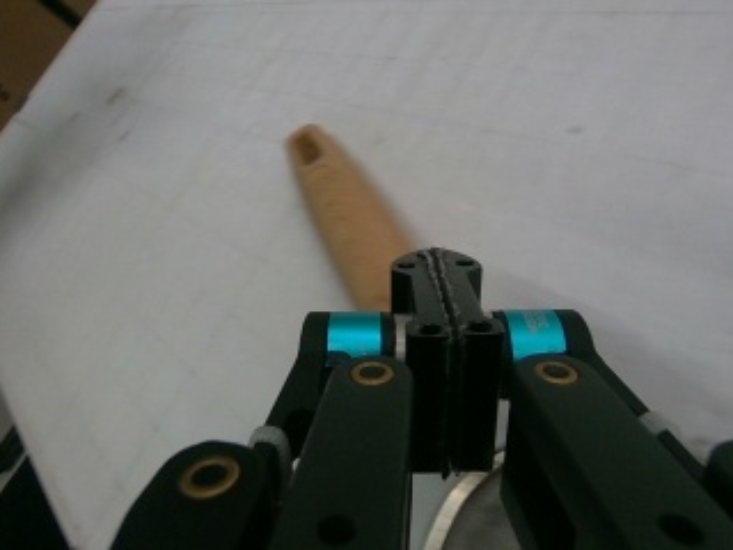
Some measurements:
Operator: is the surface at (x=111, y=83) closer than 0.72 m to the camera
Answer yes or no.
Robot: Yes
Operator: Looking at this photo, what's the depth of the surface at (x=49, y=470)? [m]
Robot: 0.206 m
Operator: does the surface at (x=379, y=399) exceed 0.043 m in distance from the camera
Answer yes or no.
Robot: Yes
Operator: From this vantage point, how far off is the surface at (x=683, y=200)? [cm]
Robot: 11.6 cm
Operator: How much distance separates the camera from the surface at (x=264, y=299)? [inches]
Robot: 7.1 in
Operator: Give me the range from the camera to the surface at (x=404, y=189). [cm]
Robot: 16.5 cm
